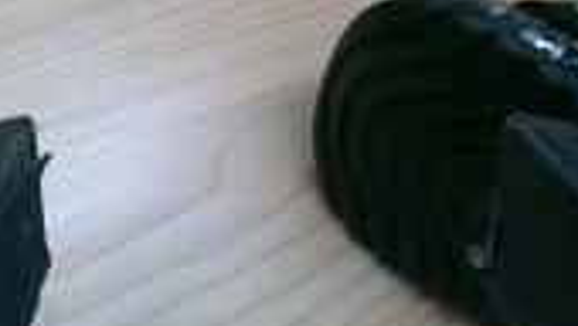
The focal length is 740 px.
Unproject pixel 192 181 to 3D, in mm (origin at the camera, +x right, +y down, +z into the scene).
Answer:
(-28, 5, 209)

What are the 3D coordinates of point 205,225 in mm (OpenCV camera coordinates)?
(-23, 17, 203)

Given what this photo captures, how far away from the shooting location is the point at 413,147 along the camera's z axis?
0.18 metres

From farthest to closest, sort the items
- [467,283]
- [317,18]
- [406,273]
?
[317,18], [406,273], [467,283]

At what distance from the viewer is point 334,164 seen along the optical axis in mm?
200

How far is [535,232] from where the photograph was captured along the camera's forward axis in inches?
3.85

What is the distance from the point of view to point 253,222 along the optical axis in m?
0.21

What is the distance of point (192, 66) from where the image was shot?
230 mm

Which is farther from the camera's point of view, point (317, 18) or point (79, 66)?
point (317, 18)

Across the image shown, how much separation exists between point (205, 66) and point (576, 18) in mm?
105

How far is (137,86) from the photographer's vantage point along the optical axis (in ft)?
0.73

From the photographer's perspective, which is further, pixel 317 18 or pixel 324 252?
pixel 317 18

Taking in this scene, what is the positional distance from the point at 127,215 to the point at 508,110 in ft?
0.33

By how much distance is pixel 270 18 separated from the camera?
0.813 feet

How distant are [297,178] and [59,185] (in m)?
0.07

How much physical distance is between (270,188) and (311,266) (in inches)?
1.02

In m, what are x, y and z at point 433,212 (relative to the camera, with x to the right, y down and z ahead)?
(0.034, 0.012, 0.182)

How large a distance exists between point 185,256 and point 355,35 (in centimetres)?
7.2

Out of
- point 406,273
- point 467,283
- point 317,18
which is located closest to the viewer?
point 467,283

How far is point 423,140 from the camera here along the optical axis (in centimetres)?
17.6

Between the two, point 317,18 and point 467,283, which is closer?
point 467,283

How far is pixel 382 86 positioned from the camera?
0.589ft

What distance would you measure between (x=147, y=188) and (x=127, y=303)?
0.113 feet
